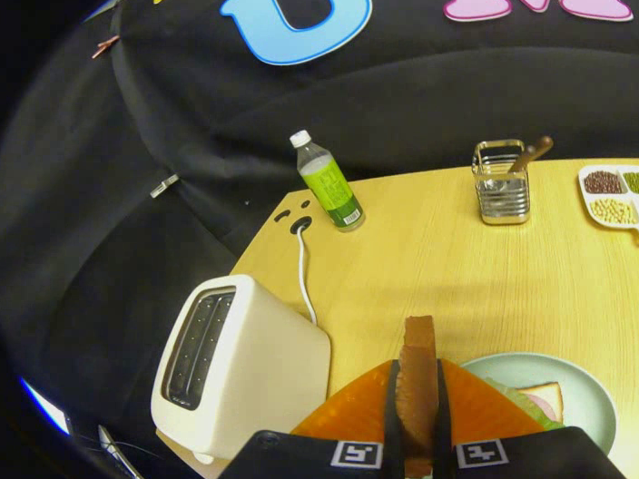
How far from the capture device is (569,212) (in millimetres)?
325

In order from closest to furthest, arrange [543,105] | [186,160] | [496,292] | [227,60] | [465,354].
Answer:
[465,354] → [496,292] → [543,105] → [227,60] → [186,160]

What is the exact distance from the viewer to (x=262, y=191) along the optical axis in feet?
2.982

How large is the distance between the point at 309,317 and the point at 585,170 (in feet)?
1.767

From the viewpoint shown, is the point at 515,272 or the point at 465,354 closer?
the point at 465,354

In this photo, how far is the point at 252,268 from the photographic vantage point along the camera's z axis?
2.100 feet

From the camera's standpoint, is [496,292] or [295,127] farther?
[295,127]

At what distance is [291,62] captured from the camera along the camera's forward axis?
0.542 meters

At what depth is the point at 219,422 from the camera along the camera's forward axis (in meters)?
0.181

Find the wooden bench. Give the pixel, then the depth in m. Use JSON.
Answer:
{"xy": [559, 289], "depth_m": 0.258}

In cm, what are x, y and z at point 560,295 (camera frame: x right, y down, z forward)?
(26.9, 7.6, 25.3)

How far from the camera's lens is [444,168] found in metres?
0.596

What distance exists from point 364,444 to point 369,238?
18.28 inches

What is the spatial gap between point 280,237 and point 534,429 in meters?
0.656

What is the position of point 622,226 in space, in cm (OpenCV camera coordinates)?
(38.7, -2.5, 23.8)

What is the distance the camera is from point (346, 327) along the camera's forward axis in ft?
1.271

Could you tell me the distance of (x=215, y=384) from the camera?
0.206m

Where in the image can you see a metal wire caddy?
(501, 190)

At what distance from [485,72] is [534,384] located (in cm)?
56.4
